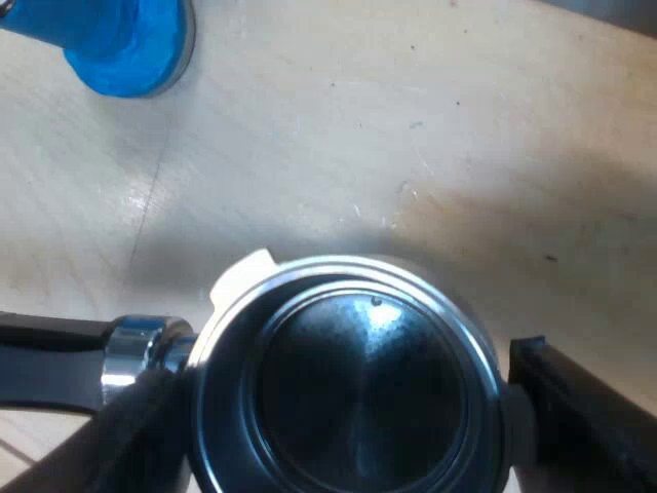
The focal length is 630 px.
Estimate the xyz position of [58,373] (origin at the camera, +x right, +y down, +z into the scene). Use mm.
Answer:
(-65, 27, 146)

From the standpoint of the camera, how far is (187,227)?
9.53 inches

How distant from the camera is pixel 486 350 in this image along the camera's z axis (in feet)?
0.35

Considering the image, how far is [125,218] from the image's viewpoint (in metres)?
0.25

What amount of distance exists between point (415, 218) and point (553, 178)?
0.151 ft

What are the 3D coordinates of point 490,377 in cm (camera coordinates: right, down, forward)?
(2.6, 2.0, 10.7)

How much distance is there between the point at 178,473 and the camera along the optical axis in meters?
0.11

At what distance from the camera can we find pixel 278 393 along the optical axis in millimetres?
128

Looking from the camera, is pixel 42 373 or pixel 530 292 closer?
pixel 42 373

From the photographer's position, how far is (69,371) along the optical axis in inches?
5.74

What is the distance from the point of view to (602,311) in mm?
202

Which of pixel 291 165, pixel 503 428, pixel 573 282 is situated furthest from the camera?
pixel 291 165

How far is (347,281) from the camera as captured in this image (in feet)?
0.39

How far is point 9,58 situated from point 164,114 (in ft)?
0.24

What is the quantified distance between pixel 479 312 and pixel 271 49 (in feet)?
0.39

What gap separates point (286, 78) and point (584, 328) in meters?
0.13
